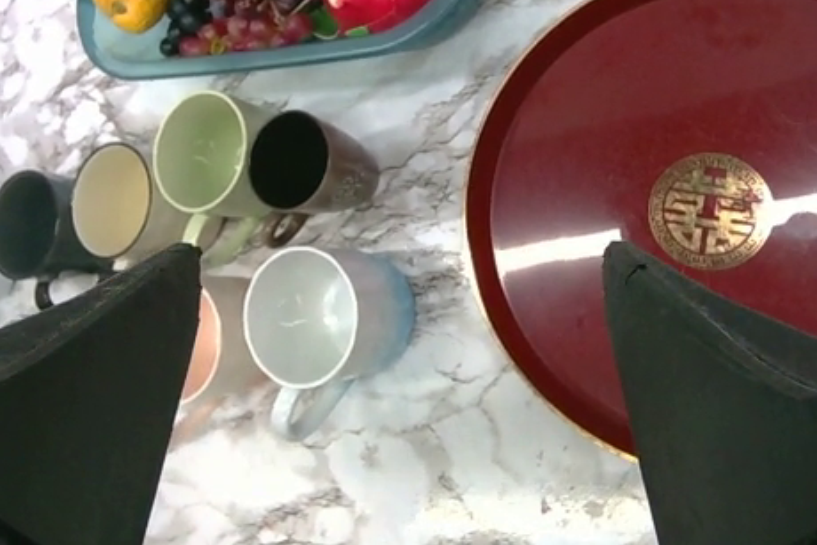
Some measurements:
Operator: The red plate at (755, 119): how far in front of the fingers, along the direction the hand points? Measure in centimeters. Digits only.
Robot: 20.7
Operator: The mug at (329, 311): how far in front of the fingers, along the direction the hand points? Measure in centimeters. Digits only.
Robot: 17.7
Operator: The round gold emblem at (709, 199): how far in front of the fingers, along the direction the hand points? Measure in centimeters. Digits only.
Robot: 17.3
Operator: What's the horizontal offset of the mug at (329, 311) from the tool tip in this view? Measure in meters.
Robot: left by 0.067
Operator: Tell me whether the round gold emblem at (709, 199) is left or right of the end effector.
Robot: right
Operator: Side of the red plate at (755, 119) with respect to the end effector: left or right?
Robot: right
